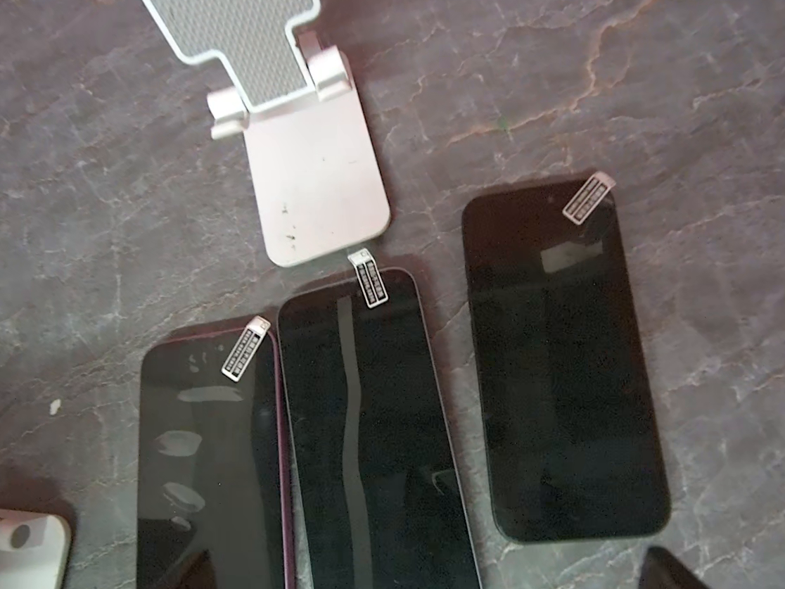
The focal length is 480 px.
How far should the jaws open to grab the black phone at (563, 368)? Use a full sentence. -> The black phone at (563, 368) measures 0.072 m across.
depth of the pale-edged phone at (380, 461)
Use a full sentence. -> The distance between the lens and the pale-edged phone at (380, 461) is 0.209 m.
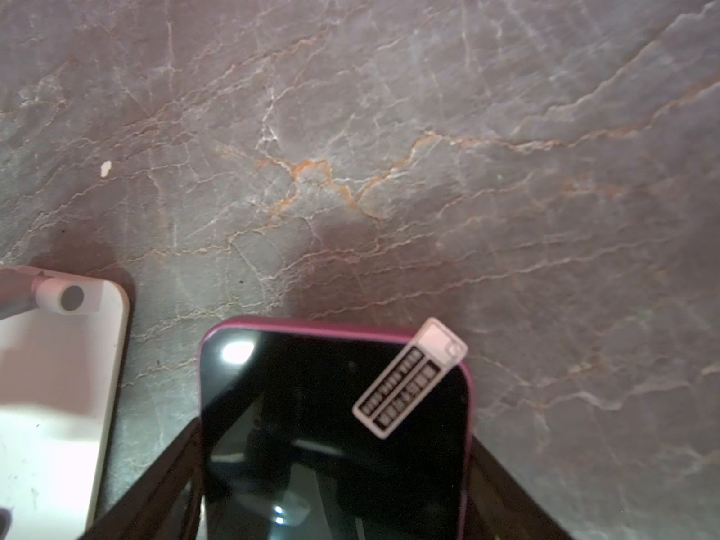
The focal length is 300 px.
How far should the jaws open to grab the small white sticker? Use a full sentence. -> The small white sticker measures 0.011 m across.
depth of the phone
Use a full sentence. -> The distance between the lens and the phone is 0.075 m.
